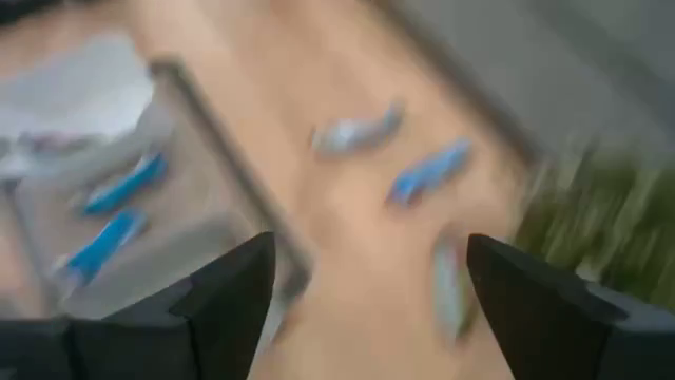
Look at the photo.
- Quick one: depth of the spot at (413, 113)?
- The spot at (413, 113) sits about 49.1 centimeters away.
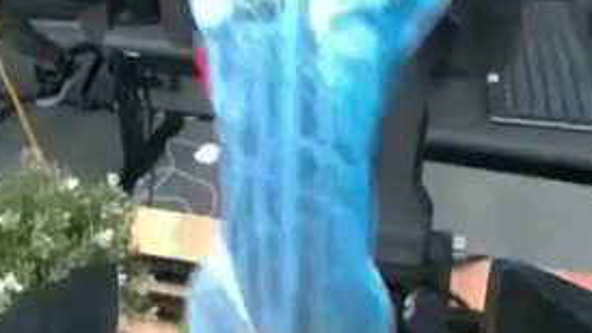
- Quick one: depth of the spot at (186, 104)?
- The spot at (186, 104) sits about 303.8 centimeters away.
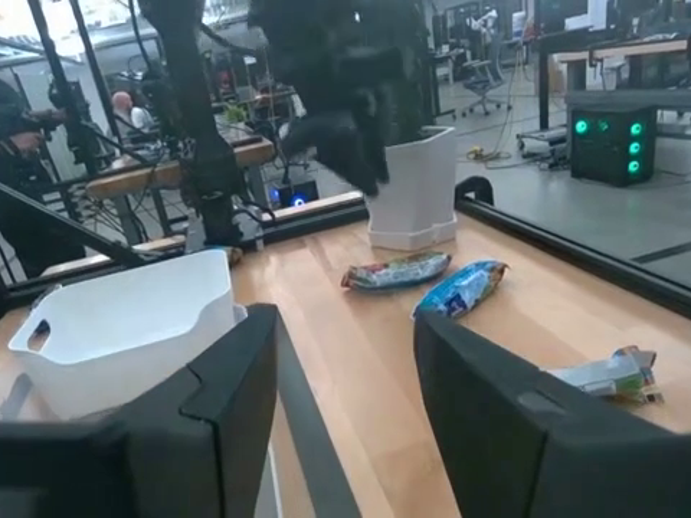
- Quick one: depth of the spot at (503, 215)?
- The spot at (503, 215) sits about 67.2 centimeters away.
